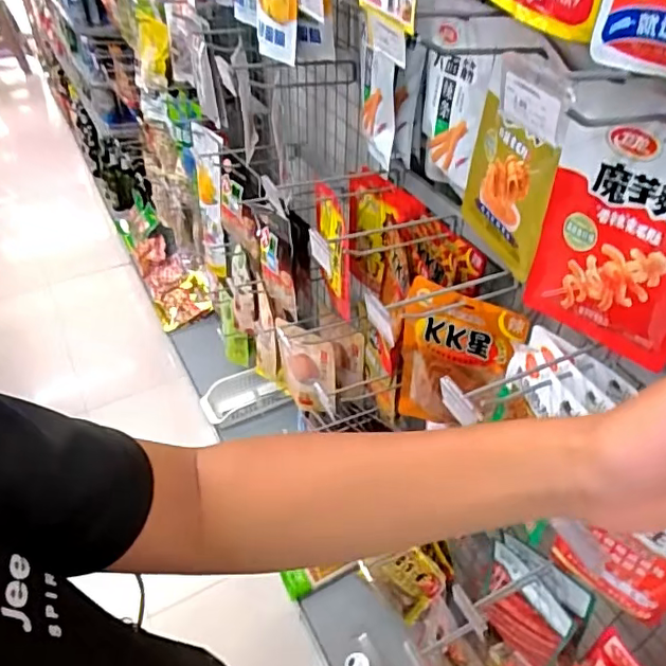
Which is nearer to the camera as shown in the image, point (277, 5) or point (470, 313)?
point (470, 313)

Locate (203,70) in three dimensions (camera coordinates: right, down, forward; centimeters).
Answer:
(-27.5, -56.4, 129.8)

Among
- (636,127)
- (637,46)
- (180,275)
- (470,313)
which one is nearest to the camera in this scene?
(637,46)

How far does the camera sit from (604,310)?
0.604 m

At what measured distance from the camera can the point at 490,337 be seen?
77.7 cm

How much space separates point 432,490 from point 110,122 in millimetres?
2586

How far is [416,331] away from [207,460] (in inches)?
20.09

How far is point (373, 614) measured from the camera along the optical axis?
53.56 inches

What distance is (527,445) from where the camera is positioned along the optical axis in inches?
11.04

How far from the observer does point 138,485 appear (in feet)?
1.084

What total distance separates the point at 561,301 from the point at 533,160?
16.0 centimetres

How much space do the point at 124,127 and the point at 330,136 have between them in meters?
1.407

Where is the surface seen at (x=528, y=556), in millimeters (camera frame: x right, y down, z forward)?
(290, 331, 842)

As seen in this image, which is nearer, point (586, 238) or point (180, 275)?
point (586, 238)

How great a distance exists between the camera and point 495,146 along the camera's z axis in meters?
0.712

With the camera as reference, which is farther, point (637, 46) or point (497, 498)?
point (637, 46)

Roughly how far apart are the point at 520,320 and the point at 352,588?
0.948 metres

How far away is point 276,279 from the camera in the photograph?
47.75 inches

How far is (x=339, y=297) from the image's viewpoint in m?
1.065

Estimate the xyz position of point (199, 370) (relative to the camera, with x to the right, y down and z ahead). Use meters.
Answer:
(-0.486, 0.138, 2.188)

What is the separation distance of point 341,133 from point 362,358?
50.2 centimetres

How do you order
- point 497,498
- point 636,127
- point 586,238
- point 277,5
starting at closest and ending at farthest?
point 497,498 → point 636,127 → point 586,238 → point 277,5

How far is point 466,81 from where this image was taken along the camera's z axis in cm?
73.7
